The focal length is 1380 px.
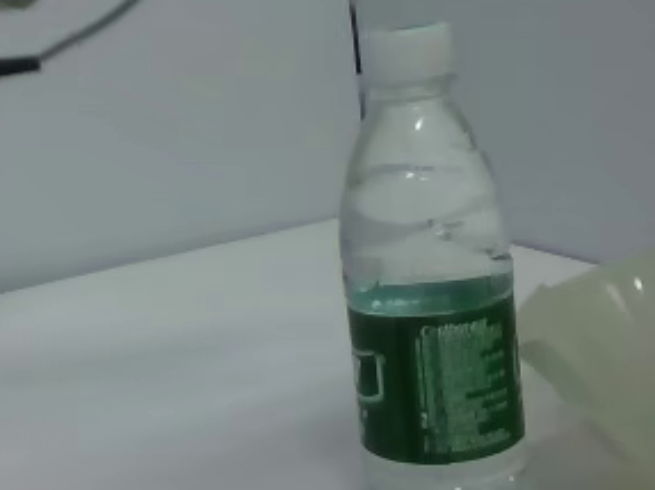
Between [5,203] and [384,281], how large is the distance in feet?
1.634

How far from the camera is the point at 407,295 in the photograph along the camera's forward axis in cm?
47.2

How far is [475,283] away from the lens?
1.554 ft

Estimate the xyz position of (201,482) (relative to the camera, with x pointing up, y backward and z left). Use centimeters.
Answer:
(-9.7, -56.9, 5.2)

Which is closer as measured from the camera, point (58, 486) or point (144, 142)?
point (58, 486)

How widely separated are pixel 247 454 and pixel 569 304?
5.86 inches

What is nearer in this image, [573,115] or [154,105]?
[573,115]

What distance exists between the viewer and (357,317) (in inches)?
19.28

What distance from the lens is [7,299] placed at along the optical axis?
0.888 metres

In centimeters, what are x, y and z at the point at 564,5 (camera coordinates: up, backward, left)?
(13.9, -80.4, -13.7)

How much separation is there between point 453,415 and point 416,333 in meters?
0.032

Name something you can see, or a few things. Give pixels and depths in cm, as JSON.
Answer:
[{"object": "bottle", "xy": [434, 299], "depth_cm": 47.1}]

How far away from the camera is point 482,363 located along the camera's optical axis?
0.479 metres

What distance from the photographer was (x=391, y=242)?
0.470 metres

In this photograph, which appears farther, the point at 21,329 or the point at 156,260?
the point at 156,260

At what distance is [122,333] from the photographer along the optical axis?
78.6 centimetres

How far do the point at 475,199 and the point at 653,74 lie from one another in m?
0.318

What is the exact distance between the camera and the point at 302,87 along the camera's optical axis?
1.001 metres
